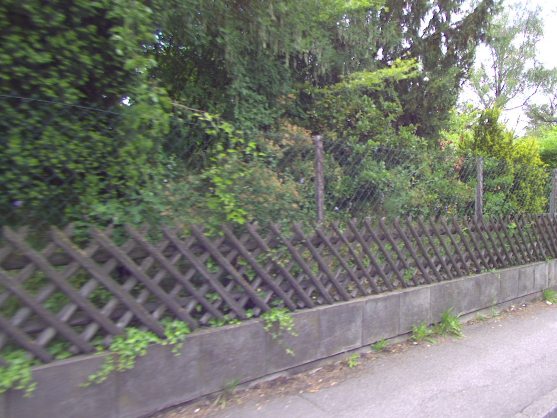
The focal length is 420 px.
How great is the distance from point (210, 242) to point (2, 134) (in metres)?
1.34

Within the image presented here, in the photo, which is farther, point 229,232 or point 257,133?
point 257,133

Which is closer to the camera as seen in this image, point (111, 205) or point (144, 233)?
point (111, 205)

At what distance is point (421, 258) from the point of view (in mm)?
4982

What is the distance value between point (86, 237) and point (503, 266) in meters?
5.01

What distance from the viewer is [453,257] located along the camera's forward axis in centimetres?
449

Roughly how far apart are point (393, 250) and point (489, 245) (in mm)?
2290

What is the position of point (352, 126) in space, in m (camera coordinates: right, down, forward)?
(0.87, -0.91, 4.81)

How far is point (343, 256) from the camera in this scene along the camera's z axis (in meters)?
4.41

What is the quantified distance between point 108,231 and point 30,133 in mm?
780

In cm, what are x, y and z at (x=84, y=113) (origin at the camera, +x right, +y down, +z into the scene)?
(-127, -61, 293)

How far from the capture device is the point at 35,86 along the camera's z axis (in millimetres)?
2555

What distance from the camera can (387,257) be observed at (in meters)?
4.42

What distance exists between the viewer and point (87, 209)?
2.64 m

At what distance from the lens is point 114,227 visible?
8.35ft

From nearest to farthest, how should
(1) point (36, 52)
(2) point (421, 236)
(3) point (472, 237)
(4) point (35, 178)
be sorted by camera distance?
1. (1) point (36, 52)
2. (4) point (35, 178)
3. (2) point (421, 236)
4. (3) point (472, 237)

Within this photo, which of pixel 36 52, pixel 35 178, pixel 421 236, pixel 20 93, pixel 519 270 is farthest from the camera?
pixel 519 270

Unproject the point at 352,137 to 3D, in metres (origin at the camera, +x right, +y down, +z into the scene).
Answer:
(0.92, -0.84, 5.11)

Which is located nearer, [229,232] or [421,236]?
[229,232]

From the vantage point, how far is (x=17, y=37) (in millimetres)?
2474

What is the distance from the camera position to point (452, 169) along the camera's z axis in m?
6.22

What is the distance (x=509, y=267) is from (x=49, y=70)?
17.2ft

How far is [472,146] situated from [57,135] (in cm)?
684
